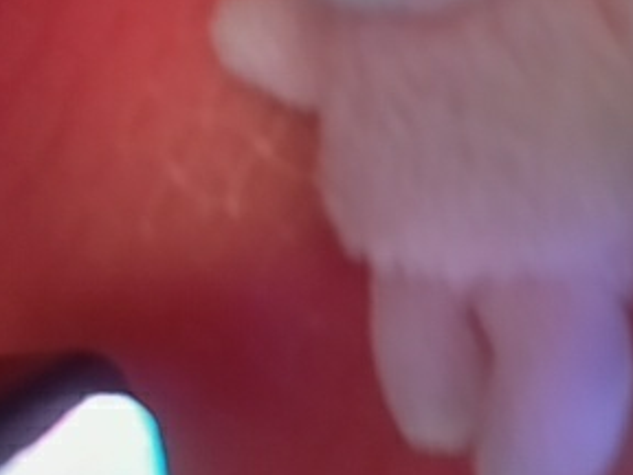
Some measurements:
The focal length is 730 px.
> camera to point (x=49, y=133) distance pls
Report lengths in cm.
9.6cm
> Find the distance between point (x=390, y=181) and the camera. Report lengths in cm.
7.1cm
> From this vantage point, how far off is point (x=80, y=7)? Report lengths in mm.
94mm
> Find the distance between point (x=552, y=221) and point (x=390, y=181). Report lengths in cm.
1.6cm
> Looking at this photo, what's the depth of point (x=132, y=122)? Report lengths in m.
0.095m
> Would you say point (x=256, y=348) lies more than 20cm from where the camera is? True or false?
False
